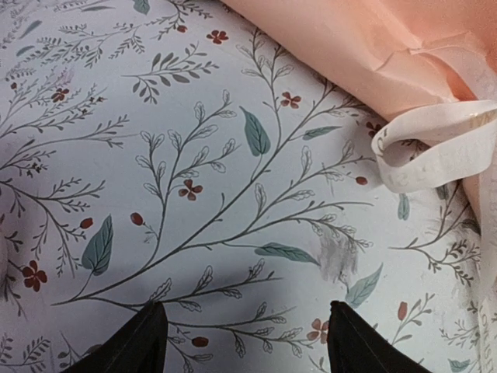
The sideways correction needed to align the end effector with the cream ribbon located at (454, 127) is 0.125m right.
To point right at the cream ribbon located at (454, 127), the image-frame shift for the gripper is up.
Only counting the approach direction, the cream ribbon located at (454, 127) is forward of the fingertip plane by 0.063m.
